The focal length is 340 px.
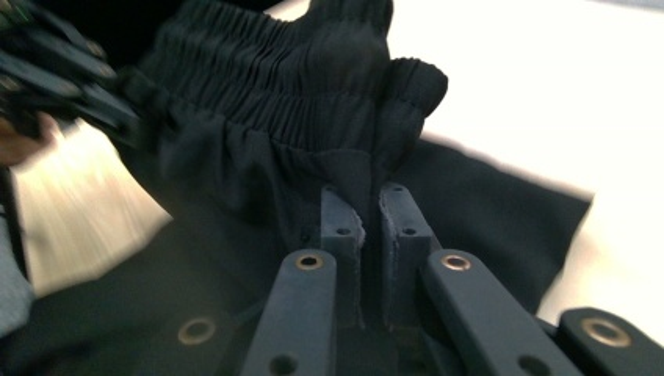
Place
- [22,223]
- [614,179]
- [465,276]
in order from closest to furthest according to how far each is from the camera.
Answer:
[465,276]
[614,179]
[22,223]

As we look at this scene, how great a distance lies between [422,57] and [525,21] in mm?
135

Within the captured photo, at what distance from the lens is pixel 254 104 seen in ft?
0.532

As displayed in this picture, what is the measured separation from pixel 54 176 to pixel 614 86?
0.566 m

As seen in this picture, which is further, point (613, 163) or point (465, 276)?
point (613, 163)

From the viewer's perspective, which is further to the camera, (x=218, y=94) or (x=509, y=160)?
(x=509, y=160)

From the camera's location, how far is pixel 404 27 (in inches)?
17.53

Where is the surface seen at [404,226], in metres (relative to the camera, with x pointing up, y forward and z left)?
(-0.009, 0.079, -0.017)

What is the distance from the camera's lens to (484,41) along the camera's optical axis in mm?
387

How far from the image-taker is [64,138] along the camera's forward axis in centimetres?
42.1

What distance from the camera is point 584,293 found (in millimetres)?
193

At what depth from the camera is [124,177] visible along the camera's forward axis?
0.350 meters

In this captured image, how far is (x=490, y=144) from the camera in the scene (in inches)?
11.05

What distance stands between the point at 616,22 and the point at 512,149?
23.4 centimetres

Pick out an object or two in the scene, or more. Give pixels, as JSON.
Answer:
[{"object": "ruched waistband", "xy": [259, 77]}]

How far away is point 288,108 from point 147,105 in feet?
0.286

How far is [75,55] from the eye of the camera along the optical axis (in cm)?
19.8

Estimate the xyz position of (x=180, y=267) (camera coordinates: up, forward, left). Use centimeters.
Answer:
(-6.1, 25.9, 11.5)
